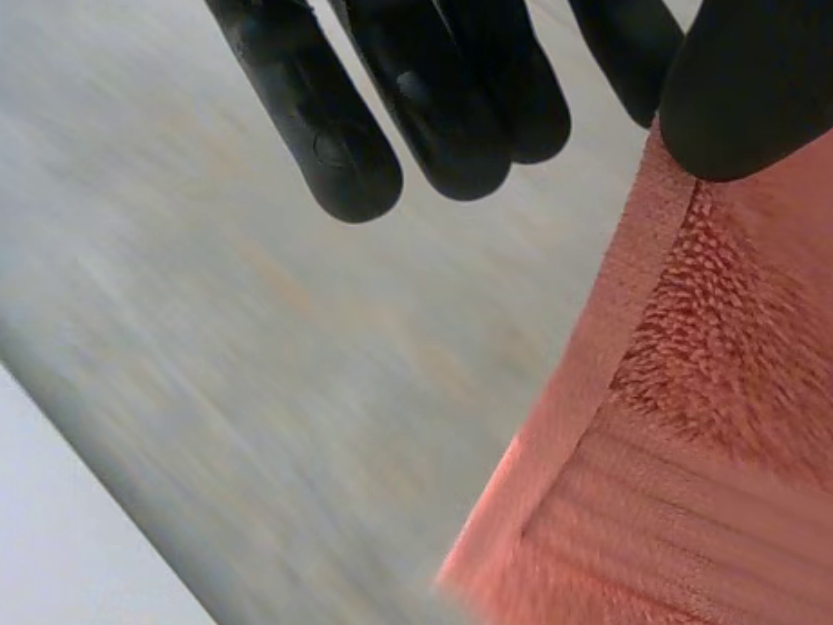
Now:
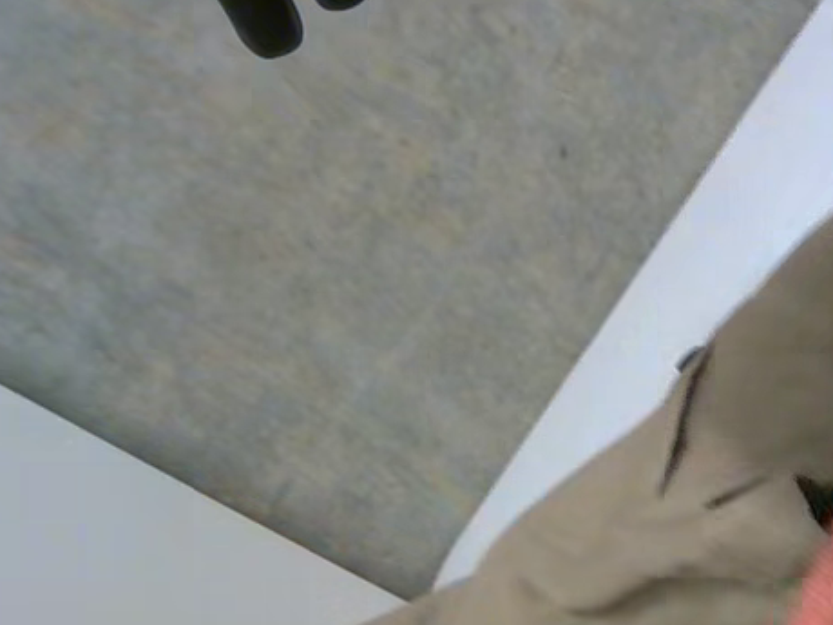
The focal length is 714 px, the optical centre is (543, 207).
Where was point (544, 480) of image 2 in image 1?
out of view
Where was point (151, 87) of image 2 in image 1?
[483, 463]
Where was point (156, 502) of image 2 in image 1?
out of view
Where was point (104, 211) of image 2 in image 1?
[421, 569]
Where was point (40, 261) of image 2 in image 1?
[359, 607]
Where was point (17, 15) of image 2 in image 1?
[393, 387]
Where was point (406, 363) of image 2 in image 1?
out of view
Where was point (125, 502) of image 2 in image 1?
out of view
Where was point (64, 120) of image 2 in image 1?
[408, 480]
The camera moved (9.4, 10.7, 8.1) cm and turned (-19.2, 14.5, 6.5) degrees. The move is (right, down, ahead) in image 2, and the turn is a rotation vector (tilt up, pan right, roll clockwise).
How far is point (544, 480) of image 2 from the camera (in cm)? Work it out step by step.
Match in image 1: out of view, so can't triangulate
Depth ≈ 48.0 cm
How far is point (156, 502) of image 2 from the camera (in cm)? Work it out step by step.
Match in image 1: out of view, so can't triangulate
Depth ≈ 49.3 cm
